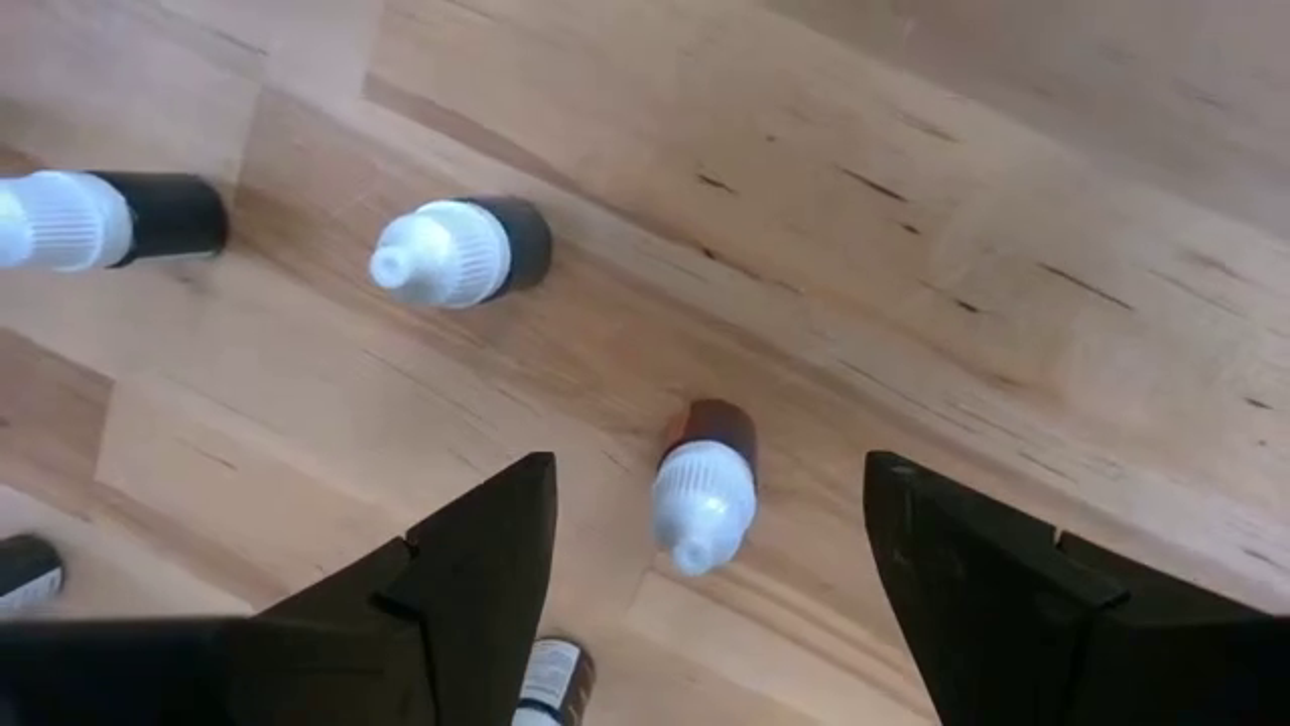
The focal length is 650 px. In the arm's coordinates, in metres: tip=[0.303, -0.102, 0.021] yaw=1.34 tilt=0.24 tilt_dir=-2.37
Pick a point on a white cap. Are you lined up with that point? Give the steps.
White cap: at (706, 493)
Where the gripper would land: (718, 478)
Offset right in the image ≈ -0.001 m
Offset up in the image ≈ 0.000 m
Image right, in the arm's axes = (cos(yaw), sin(yaw)) = (cos(1.34), sin(1.34)) = (0.229, 0.973)
Image up, in the arm's axes = (-sin(yaw), cos(yaw)) = (-0.973, 0.229)
Move = offset right · image right + offset up · image up = -0.001 · (0.229, 0.973) + 0.000 · (-0.973, 0.229) = (0.000, -0.001) m
Target = tip + move = (0.303, -0.102) + (0.000, -0.001) = (0.303, -0.103) m
Distance to move = √(0.000² + (-0.001)²) = 0.001 m
Lined up (within 0.02 m)? 0.001 < 0.02, so yes
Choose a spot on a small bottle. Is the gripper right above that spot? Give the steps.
Small bottle: at (87, 220)
Where the gripper would land: (718, 478)
Offset right in the image ≈ -0.111 m
Offset up in the image ≈ 0.042 m
Image right, in the arm's axes = (cos(yaw), sin(yaw)) = (cos(1.34), sin(1.34)) = (0.229, 0.973)
Image up, in the arm's axes = (-sin(yaw), cos(yaw)) = (-0.973, 0.229)
Move = offset right · image right + offset up · image up = -0.111 · (0.229, 0.973) + 0.042 · (-0.973, 0.229) = (-0.066, -0.098) m
Target = tip + move = (0.303, -0.102) + (-0.066, -0.098) = (0.237, -0.200) m
Distance to move = √((-0.066)² + (-0.098)²) = 0.118 m
Lined up (within 0.02 m)? 0.118 ≥ 0.02, so no
